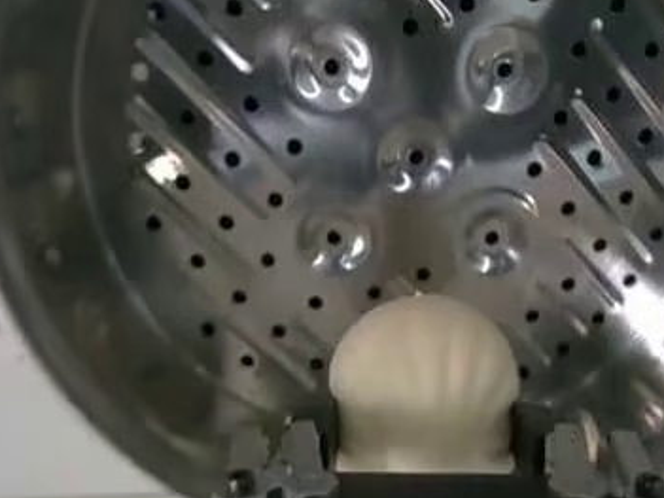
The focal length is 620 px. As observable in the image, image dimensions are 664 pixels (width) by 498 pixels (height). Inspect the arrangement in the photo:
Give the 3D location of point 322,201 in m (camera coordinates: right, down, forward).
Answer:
(-0.003, -0.021, 0.280)

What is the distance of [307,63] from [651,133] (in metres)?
0.154

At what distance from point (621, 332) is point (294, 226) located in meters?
0.166

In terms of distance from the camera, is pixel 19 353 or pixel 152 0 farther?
pixel 19 353

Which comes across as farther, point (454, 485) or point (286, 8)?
point (286, 8)

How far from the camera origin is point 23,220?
22.3cm

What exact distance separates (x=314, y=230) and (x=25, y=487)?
38.1cm

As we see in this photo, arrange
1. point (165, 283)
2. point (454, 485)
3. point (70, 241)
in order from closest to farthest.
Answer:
point (454, 485) → point (70, 241) → point (165, 283)

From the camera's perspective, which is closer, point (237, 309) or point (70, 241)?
point (70, 241)

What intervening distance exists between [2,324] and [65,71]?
28.4cm

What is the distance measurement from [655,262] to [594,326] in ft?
0.138

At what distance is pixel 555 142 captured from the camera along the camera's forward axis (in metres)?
0.268

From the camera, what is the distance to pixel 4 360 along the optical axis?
47.4cm

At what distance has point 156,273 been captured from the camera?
29.0 cm

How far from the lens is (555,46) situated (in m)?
0.255

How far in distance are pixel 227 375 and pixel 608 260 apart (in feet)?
0.628

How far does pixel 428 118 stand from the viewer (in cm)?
26.7

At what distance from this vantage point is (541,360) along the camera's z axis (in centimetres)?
29.8

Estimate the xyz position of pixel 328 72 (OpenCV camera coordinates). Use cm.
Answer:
(-0.1, -7.3, 26.3)

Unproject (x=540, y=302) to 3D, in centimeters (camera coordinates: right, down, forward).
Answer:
(10.1, 2.6, 29.0)

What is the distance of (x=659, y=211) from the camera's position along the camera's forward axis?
27.4 centimetres

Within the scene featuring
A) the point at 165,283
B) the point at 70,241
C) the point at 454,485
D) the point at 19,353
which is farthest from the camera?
the point at 19,353

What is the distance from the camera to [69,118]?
254mm
